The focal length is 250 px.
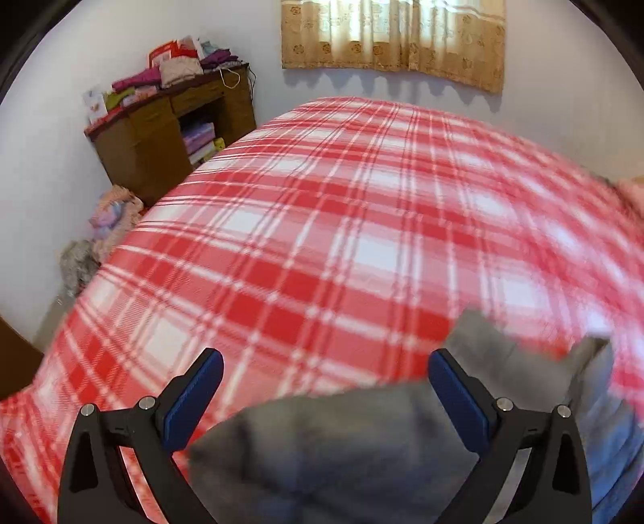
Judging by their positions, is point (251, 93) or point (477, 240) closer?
point (477, 240)

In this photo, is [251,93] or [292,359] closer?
[292,359]

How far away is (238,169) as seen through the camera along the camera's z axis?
391 mm

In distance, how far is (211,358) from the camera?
0.324ft

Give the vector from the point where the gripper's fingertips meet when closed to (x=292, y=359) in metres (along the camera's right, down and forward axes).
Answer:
(-0.024, 0.029, 0.055)

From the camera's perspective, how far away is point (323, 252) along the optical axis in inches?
9.96

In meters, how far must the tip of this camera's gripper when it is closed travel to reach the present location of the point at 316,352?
0.063

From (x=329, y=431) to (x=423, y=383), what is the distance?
7.1 cm

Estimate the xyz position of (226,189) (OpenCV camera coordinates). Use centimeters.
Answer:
(-15.1, -13.7, 34.9)

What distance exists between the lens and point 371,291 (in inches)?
8.76

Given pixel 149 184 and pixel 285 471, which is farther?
pixel 149 184

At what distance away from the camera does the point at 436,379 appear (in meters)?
0.099

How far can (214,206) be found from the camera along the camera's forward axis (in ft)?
1.048

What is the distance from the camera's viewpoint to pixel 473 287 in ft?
0.710

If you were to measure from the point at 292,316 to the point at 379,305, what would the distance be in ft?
0.251

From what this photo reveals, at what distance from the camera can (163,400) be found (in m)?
0.066

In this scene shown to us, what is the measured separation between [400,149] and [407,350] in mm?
392

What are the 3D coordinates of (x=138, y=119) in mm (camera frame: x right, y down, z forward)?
(-918, -783, 778)

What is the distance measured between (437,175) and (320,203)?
210mm

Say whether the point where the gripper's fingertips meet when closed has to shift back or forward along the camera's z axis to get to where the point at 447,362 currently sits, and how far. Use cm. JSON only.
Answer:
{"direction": "back", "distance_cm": 3.7}

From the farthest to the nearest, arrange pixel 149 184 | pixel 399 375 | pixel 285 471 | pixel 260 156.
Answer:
pixel 149 184 → pixel 260 156 → pixel 399 375 → pixel 285 471

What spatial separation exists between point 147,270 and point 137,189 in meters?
1.290

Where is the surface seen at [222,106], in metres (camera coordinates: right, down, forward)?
(-0.700, -1.190, 1.321)

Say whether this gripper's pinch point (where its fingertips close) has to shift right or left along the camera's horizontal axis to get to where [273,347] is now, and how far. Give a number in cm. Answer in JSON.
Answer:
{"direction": "left", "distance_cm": 4.0}

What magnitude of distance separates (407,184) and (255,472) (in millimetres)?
375

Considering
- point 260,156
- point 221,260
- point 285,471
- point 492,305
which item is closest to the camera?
point 285,471

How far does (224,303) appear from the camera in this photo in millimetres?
218
